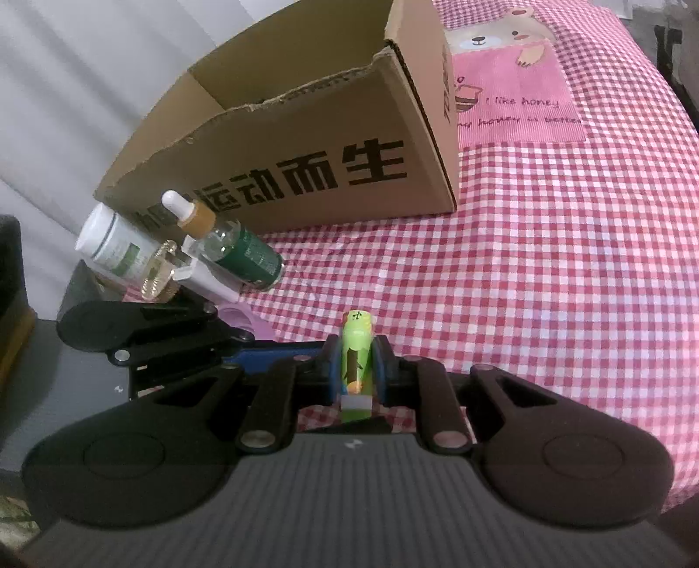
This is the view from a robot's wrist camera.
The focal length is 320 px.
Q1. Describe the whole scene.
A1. A black gripper holds a small green tube above a table covered with a pink and white checked cloth. An open cardboard box with dark Chinese characters stands at the back, with a few small bottles to the left. Pale, curtain-like fabric hangs behind the box.

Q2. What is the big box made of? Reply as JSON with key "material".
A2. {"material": "cardboard"}

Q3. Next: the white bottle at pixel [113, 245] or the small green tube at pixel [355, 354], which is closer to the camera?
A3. small green tube

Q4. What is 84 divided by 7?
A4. 84 divided by 7 is 12.

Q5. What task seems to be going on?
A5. The gripper seems to be picking up or moving a small green tube.

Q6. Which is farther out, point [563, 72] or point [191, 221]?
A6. point [563, 72]

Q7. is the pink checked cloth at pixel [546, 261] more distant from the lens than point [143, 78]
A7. No.

